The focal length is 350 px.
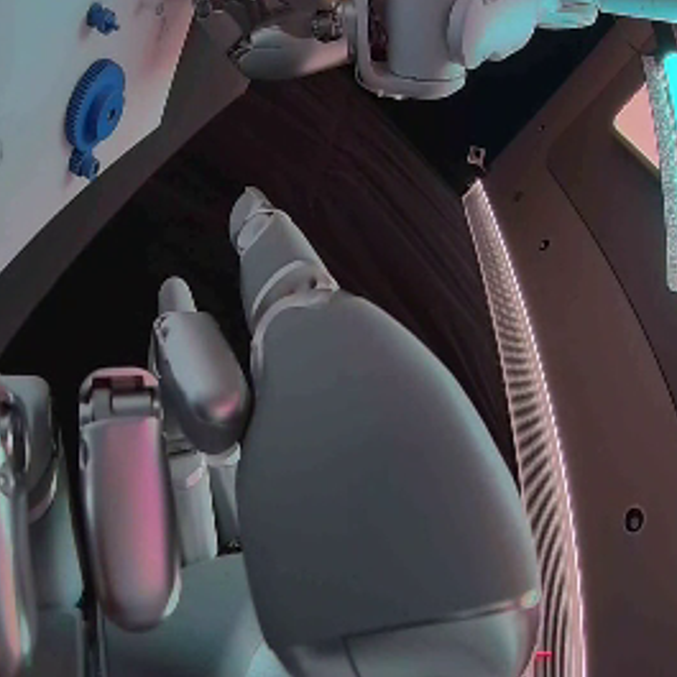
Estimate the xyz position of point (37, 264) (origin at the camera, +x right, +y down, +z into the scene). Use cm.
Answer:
(-27.0, -5.8, 22.9)

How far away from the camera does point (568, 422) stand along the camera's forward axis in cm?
140.3

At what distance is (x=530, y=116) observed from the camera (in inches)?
98.68

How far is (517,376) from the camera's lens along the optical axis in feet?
5.663

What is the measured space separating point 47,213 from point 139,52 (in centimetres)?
13.5

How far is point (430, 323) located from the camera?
138.4 centimetres

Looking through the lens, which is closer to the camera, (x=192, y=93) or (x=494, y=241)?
(x=192, y=93)

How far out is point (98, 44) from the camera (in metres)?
0.163

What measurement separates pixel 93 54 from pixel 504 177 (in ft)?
9.752

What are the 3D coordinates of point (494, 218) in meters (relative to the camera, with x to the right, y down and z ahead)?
(1.205, -0.723, 2.478)

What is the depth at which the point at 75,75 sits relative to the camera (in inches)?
6.19

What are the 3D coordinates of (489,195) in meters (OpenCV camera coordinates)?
(1.263, -0.929, 2.656)

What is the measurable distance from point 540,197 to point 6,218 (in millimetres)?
2650

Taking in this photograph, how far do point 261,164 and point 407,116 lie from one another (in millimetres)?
2112

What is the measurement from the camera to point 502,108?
2.537 m

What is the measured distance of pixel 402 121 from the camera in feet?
8.909

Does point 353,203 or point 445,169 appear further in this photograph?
point 445,169

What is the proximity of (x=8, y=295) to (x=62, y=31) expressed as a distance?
185mm

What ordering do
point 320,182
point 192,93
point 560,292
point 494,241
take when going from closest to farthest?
point 192,93 → point 320,182 → point 560,292 → point 494,241

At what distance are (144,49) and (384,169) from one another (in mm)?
1815

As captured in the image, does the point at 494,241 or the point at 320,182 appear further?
the point at 494,241

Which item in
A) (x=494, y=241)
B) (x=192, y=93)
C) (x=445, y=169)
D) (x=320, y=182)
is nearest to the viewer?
(x=192, y=93)

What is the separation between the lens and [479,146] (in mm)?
2756
